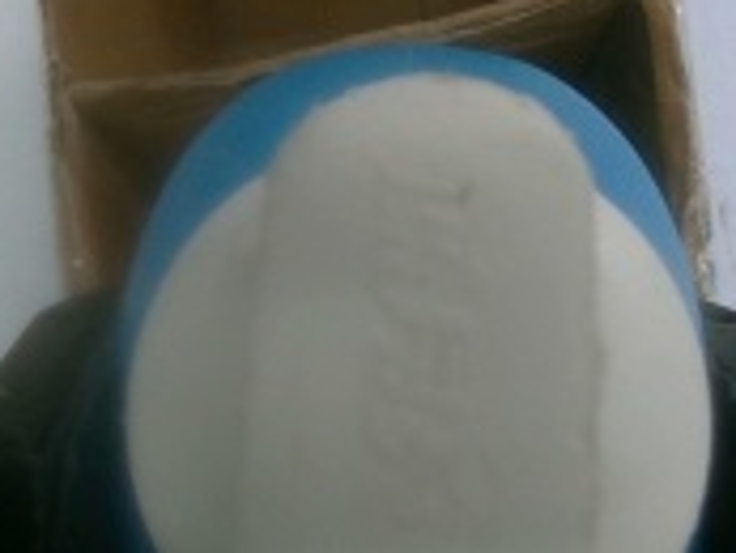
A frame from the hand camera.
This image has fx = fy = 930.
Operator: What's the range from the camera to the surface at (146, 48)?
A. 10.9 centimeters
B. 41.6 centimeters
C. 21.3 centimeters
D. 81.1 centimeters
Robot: C.
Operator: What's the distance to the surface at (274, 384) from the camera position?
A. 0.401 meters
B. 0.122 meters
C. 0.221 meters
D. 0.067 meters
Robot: D.
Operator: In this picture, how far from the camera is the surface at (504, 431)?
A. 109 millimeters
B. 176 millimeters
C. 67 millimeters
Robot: C.
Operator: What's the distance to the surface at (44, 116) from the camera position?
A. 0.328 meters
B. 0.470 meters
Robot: A.
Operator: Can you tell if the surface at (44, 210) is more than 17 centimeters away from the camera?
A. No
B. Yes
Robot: B.
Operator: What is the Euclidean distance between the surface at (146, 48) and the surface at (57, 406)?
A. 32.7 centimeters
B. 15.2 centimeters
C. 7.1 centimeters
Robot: B.
